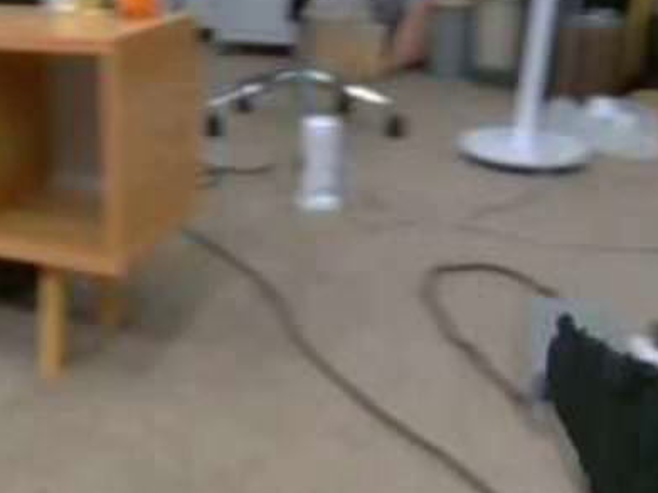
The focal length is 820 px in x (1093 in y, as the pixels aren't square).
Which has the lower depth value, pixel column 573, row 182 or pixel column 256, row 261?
Pixel column 256, row 261.
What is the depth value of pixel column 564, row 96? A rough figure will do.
2.9 m.
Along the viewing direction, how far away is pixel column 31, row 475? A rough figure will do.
1.0 m.
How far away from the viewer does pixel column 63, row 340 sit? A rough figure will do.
1.2 m.
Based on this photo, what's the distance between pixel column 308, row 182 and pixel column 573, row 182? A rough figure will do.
0.7 m.
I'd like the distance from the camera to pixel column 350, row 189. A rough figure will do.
2.1 m.
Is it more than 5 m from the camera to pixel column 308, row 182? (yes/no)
No.
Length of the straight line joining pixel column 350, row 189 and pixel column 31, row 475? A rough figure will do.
1.3 m.
